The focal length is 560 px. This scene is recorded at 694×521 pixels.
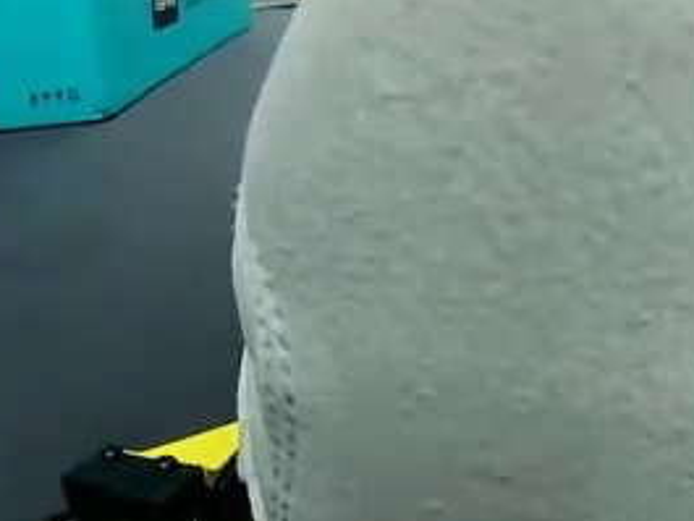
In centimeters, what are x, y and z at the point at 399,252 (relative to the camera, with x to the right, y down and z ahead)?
(0.4, -0.1, 4.7)

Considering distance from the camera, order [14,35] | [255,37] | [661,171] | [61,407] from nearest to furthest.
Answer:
[661,171] < [61,407] < [14,35] < [255,37]

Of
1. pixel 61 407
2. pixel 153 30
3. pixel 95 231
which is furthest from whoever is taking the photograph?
pixel 153 30

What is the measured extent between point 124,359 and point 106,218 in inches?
4.22

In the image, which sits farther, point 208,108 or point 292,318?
point 208,108

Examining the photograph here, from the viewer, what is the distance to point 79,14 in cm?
33.9

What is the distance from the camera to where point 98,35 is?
35.3 cm

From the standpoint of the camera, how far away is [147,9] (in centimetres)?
42.0

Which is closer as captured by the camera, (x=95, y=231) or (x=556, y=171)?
(x=556, y=171)

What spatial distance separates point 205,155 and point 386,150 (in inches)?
11.14

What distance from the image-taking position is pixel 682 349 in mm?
42

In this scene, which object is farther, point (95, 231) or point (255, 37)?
point (255, 37)

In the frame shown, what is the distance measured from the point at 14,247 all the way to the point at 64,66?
0.191 meters

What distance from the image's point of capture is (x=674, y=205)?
0.040m

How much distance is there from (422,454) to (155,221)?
224 millimetres

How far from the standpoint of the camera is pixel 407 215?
46mm

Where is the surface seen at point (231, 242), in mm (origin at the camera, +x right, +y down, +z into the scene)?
(-48, -7, 228)

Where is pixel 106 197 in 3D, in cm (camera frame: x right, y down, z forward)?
(-13.0, -3.0, 27.4)

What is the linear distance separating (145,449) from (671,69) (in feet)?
0.487

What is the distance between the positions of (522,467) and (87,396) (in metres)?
0.150

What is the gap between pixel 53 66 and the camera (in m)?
0.362

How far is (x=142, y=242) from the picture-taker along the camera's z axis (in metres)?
0.234

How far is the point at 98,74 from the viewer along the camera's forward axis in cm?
36.6
